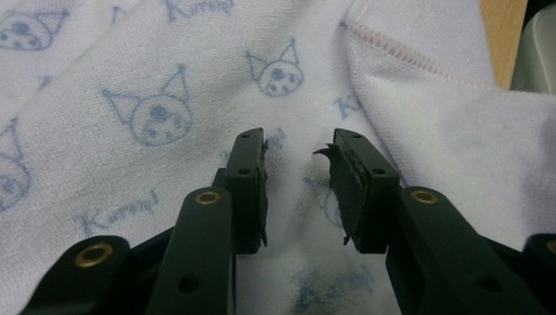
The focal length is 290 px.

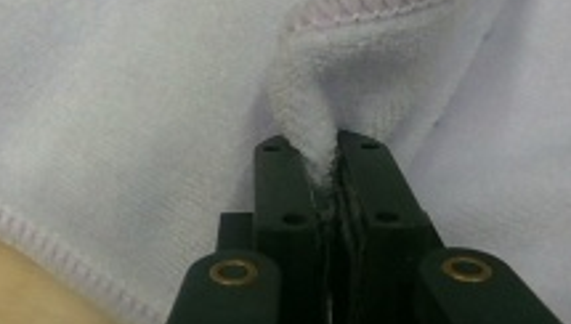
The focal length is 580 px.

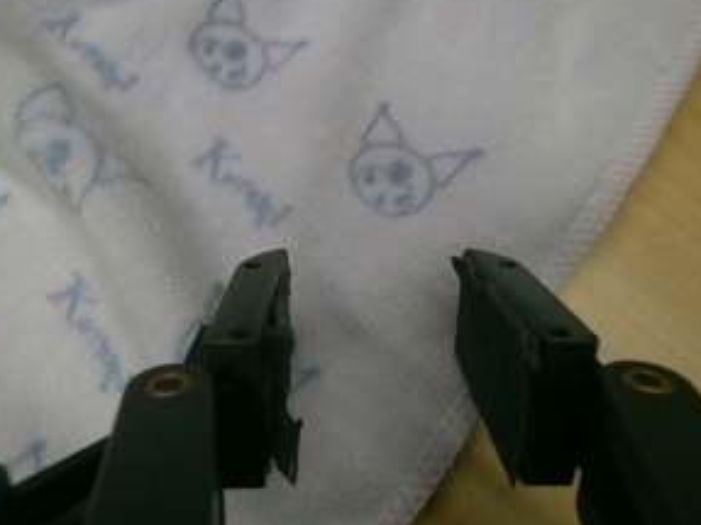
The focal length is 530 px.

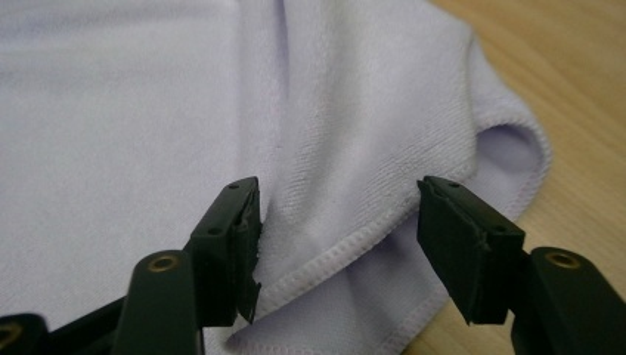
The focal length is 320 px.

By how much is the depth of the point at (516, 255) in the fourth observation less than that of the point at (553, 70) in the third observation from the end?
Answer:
58 millimetres
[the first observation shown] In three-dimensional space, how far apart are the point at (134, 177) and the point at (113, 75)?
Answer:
42 millimetres
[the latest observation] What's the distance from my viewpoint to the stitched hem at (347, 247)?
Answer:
91 millimetres
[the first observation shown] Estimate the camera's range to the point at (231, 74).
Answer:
132 millimetres
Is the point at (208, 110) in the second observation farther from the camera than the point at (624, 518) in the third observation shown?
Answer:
yes
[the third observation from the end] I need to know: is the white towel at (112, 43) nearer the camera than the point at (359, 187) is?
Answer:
no
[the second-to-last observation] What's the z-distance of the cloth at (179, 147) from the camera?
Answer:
130 millimetres
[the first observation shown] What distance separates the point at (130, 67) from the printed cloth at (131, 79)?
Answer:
5 millimetres
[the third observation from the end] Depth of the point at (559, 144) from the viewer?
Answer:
114 millimetres
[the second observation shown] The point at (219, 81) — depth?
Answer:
124 millimetres
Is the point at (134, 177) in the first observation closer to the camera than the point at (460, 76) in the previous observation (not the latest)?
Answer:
yes
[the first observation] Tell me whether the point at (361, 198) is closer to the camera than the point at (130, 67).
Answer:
yes
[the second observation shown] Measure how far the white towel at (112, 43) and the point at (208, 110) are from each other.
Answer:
27 millimetres
